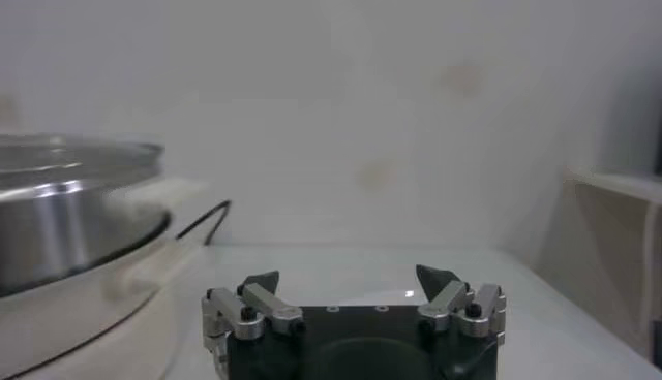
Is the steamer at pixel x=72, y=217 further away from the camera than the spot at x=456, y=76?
Nope
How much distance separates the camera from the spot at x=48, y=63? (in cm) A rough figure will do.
60
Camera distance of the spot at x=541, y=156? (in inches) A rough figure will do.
26
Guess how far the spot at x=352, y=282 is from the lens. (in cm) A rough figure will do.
53
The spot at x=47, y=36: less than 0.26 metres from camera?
Nope
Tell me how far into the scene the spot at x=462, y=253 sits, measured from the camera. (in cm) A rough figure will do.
66
